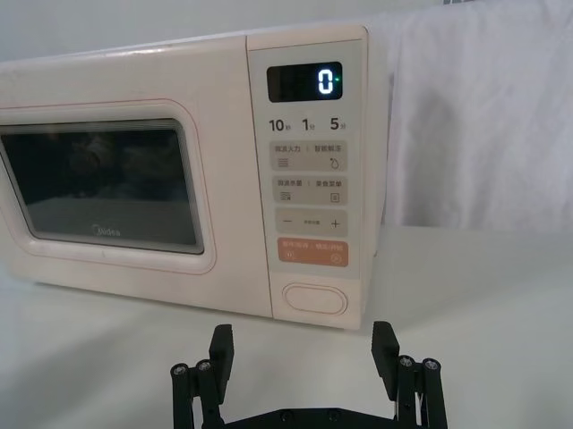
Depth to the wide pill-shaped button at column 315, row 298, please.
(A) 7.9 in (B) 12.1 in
B
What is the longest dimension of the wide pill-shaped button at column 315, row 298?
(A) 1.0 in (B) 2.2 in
B
